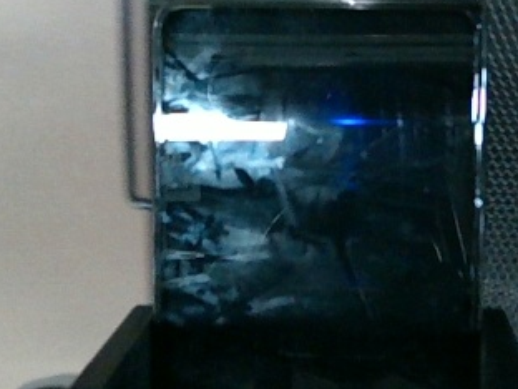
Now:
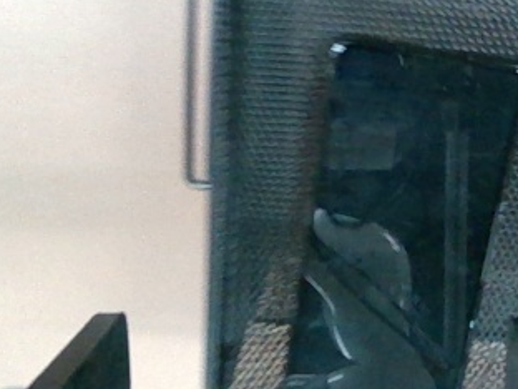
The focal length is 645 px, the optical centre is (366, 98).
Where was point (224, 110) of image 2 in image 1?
hidden
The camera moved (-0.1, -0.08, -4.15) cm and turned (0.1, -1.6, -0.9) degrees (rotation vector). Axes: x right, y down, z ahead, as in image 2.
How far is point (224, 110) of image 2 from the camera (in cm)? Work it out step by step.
Same point in image 1: hidden, so can't triangulate
Estimated depth ≈ 23.3 cm
